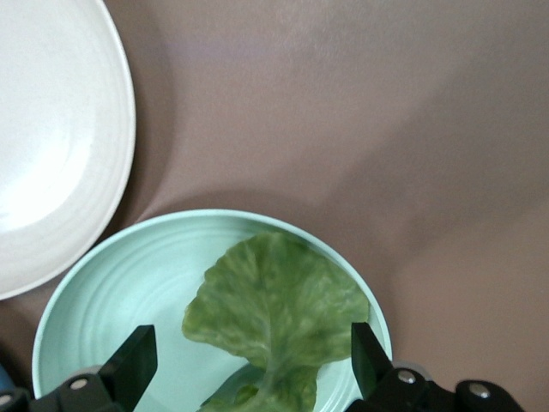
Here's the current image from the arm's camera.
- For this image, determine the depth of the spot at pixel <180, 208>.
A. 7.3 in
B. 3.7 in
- A. 7.3 in
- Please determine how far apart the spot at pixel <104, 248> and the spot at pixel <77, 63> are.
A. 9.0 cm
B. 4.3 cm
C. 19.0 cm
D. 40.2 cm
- A. 9.0 cm
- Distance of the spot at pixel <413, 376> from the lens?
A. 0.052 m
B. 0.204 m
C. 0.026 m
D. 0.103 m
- D. 0.103 m
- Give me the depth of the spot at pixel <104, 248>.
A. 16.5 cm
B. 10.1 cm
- A. 16.5 cm
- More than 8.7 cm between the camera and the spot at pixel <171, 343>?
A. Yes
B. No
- A. Yes
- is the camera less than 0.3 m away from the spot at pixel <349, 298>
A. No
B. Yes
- B. Yes
